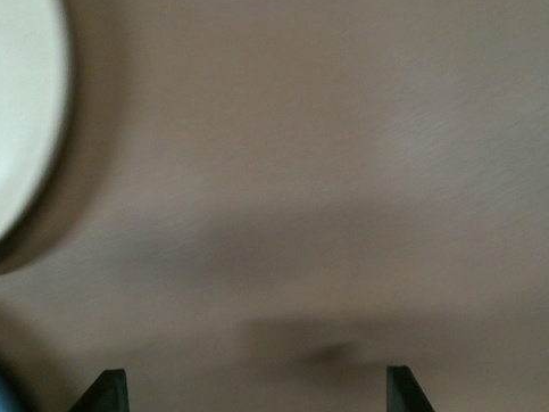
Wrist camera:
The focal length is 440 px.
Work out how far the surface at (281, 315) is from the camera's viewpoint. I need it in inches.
Roughly 7.5 in from the viewpoint.
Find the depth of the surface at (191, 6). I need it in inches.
Roughly 7.9 in from the viewpoint.
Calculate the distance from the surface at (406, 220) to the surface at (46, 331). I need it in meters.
Approximately 0.176 m.
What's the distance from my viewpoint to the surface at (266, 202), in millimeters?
About 192 mm.
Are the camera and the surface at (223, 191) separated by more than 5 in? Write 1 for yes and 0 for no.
1
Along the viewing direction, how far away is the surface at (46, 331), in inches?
It's about 8.4 in away.
